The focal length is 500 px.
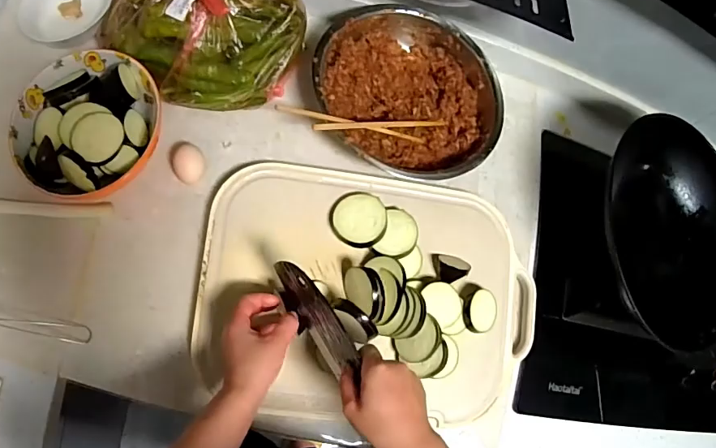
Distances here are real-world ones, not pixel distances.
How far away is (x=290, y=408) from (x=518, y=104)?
1.917ft

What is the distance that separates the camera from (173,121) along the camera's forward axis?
2.152ft

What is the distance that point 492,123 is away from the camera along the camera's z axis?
675 millimetres

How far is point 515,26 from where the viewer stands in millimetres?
690

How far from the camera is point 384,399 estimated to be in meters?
0.42

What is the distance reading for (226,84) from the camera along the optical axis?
592 millimetres

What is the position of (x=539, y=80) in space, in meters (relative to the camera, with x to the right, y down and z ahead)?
(0.319, -0.243, 0.796)

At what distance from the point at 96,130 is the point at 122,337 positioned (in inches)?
10.31

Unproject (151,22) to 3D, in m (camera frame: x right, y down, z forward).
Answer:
(-0.239, -0.250, 0.534)

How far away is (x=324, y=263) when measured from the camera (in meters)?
0.62

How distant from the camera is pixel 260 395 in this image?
472 mm

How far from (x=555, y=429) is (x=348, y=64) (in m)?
0.61

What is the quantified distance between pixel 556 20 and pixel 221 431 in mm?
578

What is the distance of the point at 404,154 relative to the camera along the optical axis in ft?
2.22

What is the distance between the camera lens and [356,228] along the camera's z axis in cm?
61.5

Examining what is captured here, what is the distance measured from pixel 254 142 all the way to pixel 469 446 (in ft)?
1.65

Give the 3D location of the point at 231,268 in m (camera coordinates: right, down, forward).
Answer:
(-0.155, 0.056, 0.602)
